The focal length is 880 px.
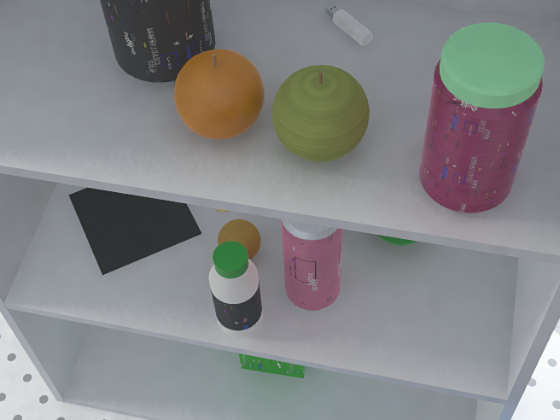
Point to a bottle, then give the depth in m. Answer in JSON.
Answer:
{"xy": [236, 290], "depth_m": 0.762}

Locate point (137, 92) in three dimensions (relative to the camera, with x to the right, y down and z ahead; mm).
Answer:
(-112, -92, 685)

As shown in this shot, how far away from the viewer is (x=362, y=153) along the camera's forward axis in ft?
2.11

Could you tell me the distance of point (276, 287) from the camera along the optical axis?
2.822 feet

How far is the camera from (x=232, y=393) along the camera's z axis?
105.8 cm

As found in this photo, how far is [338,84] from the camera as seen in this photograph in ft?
1.96

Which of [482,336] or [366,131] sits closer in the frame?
[366,131]

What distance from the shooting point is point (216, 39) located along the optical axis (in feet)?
2.34

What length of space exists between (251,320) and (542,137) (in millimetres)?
313

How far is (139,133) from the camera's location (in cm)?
66.2

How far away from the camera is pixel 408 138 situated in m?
0.65

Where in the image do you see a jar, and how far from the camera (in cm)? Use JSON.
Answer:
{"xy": [480, 115], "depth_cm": 52.3}

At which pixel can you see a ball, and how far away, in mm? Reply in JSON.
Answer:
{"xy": [242, 236], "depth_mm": 846}

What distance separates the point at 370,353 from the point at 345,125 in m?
0.29

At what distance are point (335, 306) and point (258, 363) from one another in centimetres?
23.9

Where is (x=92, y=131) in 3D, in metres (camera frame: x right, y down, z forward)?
(-0.142, -0.059, 0.664)

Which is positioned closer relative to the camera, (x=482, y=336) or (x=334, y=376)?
(x=482, y=336)

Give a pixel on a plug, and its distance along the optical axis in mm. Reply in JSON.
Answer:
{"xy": [349, 25], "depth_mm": 703}

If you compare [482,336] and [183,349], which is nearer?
[482,336]

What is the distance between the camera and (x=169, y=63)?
0.67 metres

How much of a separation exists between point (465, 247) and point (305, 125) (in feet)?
0.45
